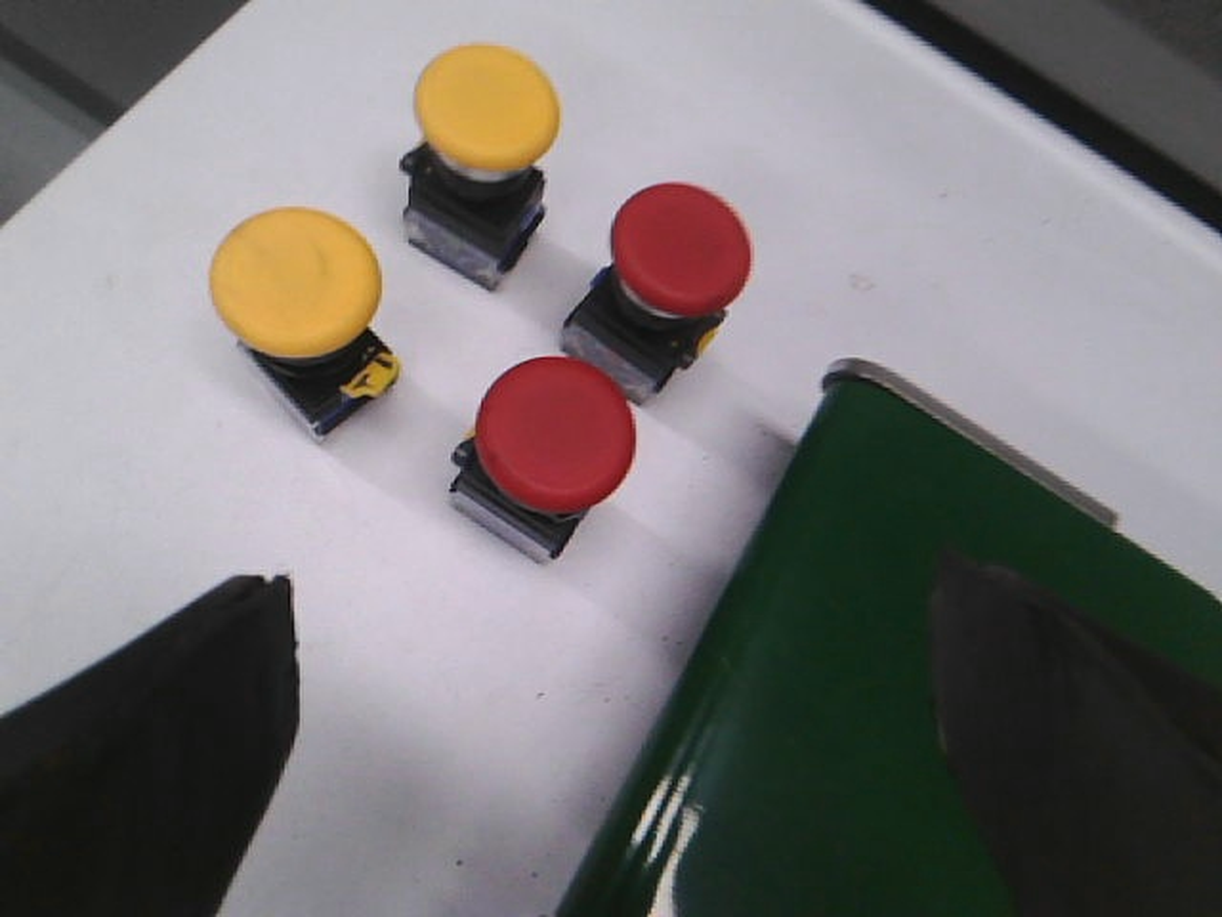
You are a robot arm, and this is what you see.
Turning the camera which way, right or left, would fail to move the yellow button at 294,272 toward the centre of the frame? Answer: right
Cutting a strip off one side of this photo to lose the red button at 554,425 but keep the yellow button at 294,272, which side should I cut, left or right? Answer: right
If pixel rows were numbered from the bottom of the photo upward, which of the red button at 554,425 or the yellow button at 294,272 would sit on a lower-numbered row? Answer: the red button
